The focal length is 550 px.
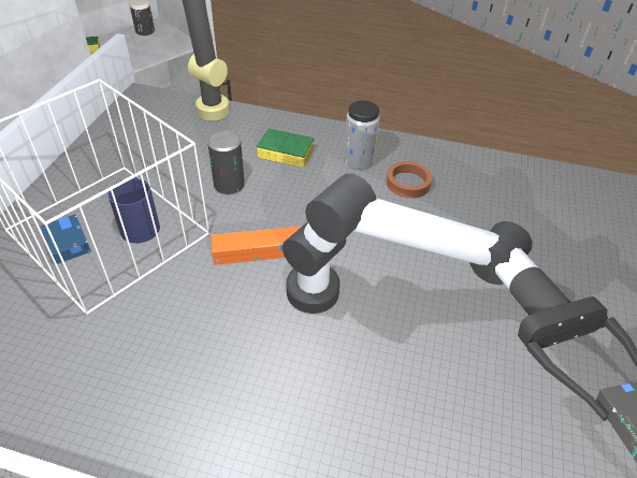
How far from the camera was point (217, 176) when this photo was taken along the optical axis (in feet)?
3.730

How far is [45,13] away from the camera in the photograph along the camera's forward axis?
1.638 metres

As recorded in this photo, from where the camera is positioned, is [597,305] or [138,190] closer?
[597,305]

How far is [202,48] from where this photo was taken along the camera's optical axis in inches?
48.36

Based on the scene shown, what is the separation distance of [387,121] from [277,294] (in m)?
2.085

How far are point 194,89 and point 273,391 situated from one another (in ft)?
5.832

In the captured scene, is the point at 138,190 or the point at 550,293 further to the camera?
the point at 138,190

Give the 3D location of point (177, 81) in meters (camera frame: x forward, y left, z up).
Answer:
(2.420, 0.620, 0.696)

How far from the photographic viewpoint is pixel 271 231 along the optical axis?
3.438 feet

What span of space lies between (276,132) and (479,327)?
635mm

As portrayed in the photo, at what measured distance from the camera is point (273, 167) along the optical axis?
1241 millimetres

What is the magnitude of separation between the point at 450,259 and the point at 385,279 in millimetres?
142

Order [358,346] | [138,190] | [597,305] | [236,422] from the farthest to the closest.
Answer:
1. [138,190]
2. [358,346]
3. [236,422]
4. [597,305]

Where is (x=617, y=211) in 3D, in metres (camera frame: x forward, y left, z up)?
(1.172, -0.637, 0.060)

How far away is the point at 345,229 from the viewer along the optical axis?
76.2cm

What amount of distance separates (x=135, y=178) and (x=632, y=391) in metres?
0.873

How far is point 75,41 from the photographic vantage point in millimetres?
1746

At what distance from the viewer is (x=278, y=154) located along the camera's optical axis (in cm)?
123.4

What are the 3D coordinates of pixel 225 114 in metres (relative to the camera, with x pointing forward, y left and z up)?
(1.357, 0.231, 0.308)

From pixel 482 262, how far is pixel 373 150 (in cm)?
43.8

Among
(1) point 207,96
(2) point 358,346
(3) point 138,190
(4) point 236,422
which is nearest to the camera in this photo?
(4) point 236,422

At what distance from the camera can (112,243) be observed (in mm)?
1065
